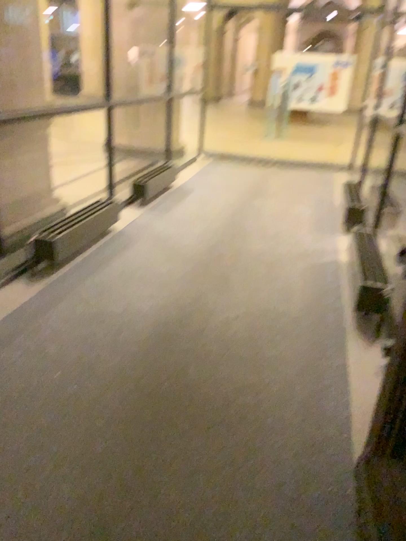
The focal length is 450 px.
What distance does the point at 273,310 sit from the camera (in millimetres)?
3174

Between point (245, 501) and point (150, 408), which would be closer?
point (245, 501)

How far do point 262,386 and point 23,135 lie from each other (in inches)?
118

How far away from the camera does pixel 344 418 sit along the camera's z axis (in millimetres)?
2223

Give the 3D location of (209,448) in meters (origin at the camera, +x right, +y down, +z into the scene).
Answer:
(0.03, 0.82, 2.00)

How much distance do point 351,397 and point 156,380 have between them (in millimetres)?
1031

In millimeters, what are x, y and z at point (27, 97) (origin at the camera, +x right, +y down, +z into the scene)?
(-1467, -1407, 3768)

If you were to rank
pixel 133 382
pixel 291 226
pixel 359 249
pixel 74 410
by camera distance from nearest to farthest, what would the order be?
pixel 74 410, pixel 133 382, pixel 359 249, pixel 291 226

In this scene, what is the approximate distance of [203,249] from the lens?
164 inches

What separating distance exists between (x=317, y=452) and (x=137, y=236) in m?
2.85

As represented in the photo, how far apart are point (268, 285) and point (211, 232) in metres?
1.23

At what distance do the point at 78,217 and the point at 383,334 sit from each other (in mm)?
2636

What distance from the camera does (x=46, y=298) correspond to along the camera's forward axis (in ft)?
10.3

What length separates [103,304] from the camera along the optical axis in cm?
311

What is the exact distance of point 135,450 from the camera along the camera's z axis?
195 cm

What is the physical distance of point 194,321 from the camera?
2.98 meters

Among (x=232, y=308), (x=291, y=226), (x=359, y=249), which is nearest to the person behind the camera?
(x=232, y=308)

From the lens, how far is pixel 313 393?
7.79 feet

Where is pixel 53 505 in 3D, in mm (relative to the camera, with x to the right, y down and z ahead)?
(-561, 904, 1686)

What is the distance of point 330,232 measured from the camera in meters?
4.80

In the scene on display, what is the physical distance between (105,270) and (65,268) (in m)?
0.32

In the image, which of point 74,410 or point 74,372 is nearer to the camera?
point 74,410

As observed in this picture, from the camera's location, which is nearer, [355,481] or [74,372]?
[355,481]
